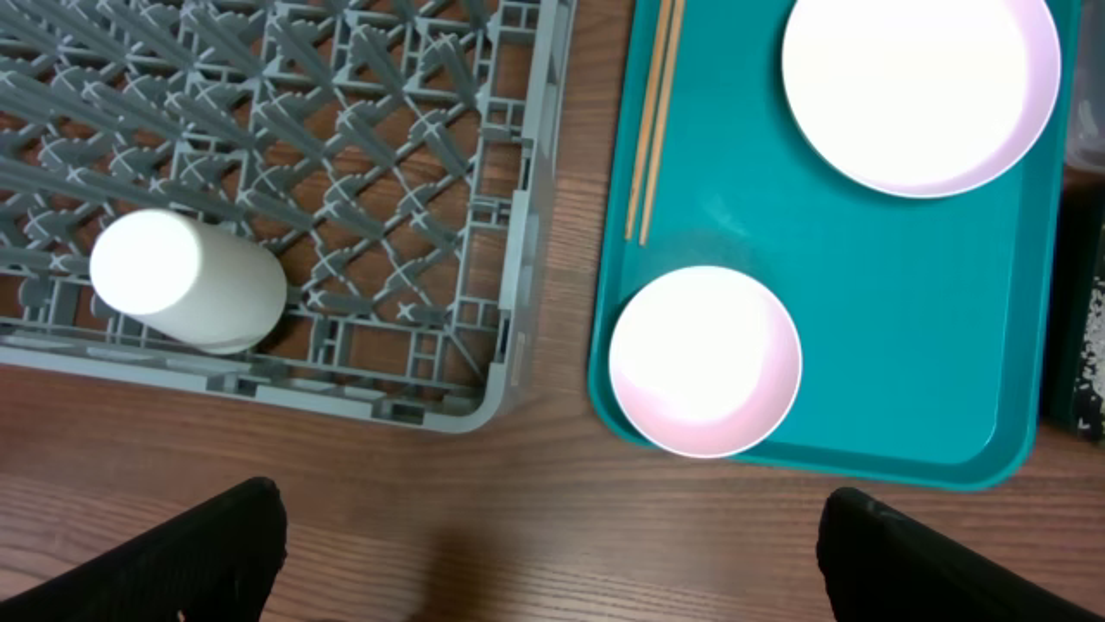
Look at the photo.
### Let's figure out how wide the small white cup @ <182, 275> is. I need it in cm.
6

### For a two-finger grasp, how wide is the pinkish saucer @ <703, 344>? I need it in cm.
12

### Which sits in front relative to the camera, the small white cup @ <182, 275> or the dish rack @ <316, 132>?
small white cup

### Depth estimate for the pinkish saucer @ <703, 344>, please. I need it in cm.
38

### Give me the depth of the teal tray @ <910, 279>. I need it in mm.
394

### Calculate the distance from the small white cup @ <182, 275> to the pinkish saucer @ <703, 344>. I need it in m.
0.31

